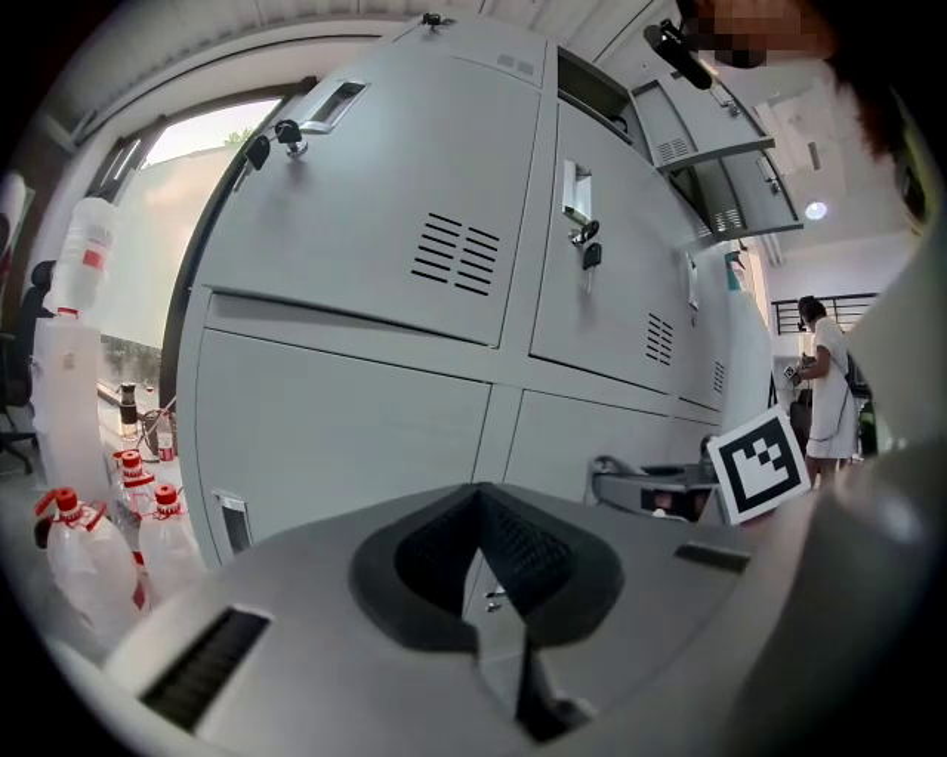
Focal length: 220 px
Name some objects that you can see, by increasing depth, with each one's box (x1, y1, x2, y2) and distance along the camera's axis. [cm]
1. gray metal locker: [505, 392, 672, 501], 21.1 cm
2. gray metal locker: [531, 102, 692, 393], 23.7 cm

